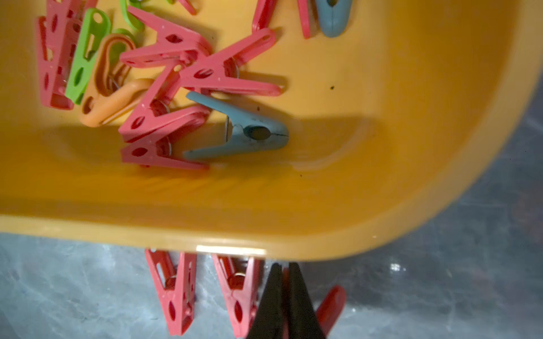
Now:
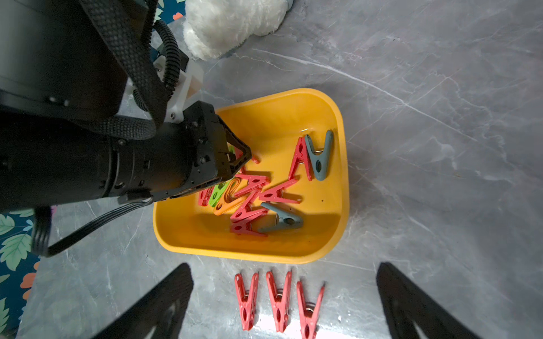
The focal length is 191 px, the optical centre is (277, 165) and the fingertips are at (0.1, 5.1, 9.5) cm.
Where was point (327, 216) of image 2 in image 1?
[343, 121]
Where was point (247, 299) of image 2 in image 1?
[175, 285]
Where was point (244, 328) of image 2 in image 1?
[173, 332]
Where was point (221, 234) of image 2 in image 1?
[109, 166]
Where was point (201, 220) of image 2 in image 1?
[64, 139]
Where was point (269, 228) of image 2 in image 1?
[212, 150]
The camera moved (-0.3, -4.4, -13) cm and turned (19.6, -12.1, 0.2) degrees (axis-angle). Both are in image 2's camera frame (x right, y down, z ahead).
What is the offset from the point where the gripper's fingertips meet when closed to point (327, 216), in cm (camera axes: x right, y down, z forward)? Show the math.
Same point in image 1: (343, 121)
Lens distortion: small
With the camera's turn undone = (343, 121) rotated by (-19.6, 12.1, -0.2) degrees = (391, 186)
Parallax in x = 391 - 327 = 64 px
Pixels from centre = 391 - 277 = 114 px
Depth = (focal length * move right - pixels from centre * move ahead) / parallax = (191 * (-0.3) - 114 * (-13)) / 64 = (-57.3 - (-1482)) / 64 = 1424.7 / 64 = 22.3 cm
Right of the camera ~ 5.8 cm
Down from the camera ~ 5.5 cm
Offset = (right, down, depth) - fingertips = (5.8, 5.5, 22.3) - (0.1, 5.1, 9.5) = (5.7, 0.4, 12.8) cm
Between the fingers? no
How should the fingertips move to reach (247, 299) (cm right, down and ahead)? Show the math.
Same point in image 1: (175, 285)
Lens distortion: small
With the camera's turn undone = (175, 285) rotated by (-19.6, 12.1, -0.2) degrees = (199, 385)
Parallax in y = 385 - 299 = 86 px
Pixels from centre = 385 - 165 = 220 px
Depth = (focal length * move down - pixels from centre * move ahead) / parallax = (191 * (-4.4) - 220 * (-13)) / 86 = (-840.4 - (-2860)) / 86 = 2019.6 / 86 = 23.5 cm
Right of the camera ~ -3.8 cm
Down from the camera ~ 15.4 cm
Offset = (right, down, depth) - fingertips = (-3.8, 15.4, 23.5) - (0.1, 5.1, 9.5) = (-3.9, 10.3, 14.0) cm
Between the fingers? no
